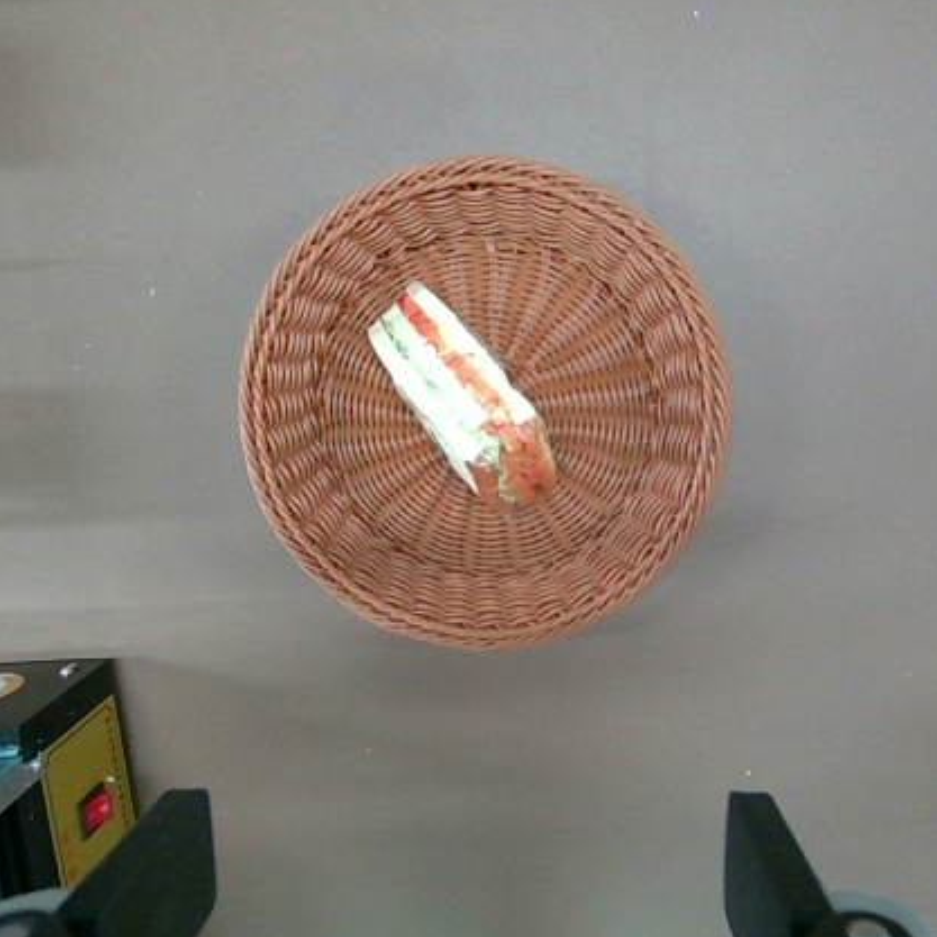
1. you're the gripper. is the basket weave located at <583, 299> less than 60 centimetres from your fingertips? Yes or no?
Yes
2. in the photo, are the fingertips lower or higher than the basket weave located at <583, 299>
Lower
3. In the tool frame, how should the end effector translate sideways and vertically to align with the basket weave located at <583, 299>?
4.1 centimetres to the right; 12.9 centimetres up
